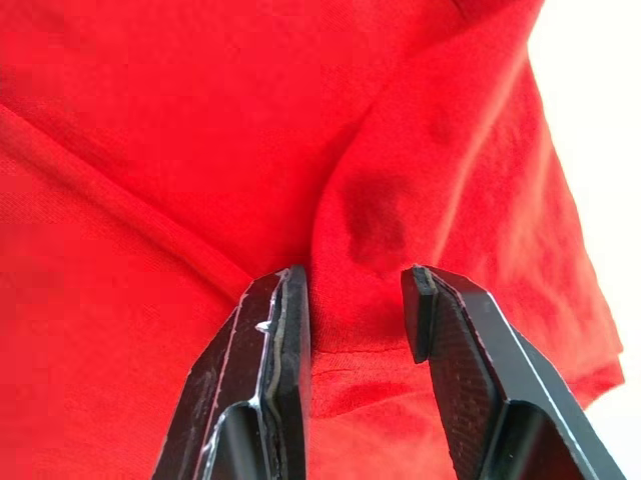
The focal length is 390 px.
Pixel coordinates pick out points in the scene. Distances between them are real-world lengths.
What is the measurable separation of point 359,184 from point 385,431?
74mm

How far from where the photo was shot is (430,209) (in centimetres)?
10.0

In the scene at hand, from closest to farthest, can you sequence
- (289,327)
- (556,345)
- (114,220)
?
(289,327) → (114,220) → (556,345)

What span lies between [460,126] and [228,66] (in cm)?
6.0

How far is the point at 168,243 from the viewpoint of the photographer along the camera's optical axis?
0.308 feet

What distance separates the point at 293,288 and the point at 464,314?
0.109 ft

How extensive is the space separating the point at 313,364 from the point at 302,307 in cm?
2.2

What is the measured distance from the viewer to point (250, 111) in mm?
95

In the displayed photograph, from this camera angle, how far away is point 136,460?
0.333ft

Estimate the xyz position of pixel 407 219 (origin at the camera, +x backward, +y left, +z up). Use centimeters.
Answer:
(-9.9, -2.2, 0.5)

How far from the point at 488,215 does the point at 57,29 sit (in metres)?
0.117

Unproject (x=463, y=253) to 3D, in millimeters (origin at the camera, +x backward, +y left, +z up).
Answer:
(-113, -42, -4)

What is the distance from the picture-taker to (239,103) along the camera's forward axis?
0.095m

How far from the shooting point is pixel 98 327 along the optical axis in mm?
96

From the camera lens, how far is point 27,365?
94 mm

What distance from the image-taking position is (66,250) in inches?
3.58

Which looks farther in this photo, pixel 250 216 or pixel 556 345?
pixel 556 345

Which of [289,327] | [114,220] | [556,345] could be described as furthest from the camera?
[556,345]

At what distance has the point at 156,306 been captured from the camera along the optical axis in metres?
0.098

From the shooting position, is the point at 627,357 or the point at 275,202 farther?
the point at 627,357

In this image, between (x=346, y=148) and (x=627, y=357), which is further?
(x=627, y=357)

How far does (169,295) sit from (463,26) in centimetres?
10.2

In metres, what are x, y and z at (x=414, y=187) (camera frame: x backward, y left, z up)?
(-0.099, -0.024, 0.013)
